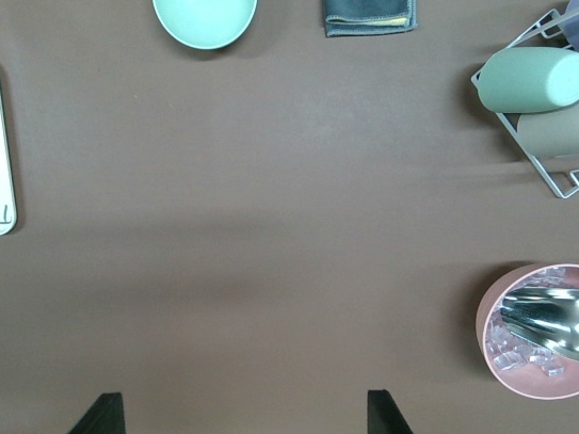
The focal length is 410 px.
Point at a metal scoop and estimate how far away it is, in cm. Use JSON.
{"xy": [566, 320], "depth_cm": 56.8}
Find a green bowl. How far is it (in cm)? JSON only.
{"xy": [204, 18], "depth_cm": 56.9}
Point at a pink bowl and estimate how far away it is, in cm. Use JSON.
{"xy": [526, 381], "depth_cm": 59.4}
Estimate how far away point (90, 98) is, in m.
0.604
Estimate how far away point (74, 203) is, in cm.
63.8
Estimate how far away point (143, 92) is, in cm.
59.9
